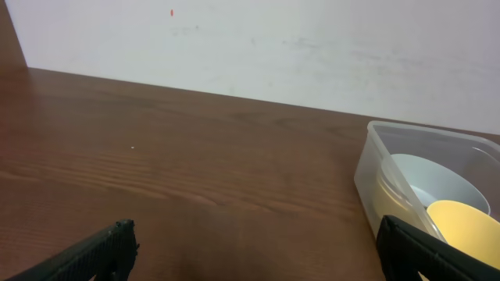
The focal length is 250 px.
From the hand's current position, the yellow cup is to the right.
The gap from the gripper tips to the container @ column 466, row 153 is around 42.5 centimetres.
Along the gripper's pointing direction, the yellow cup lies ahead of the fingertips by 10.7 centimetres.
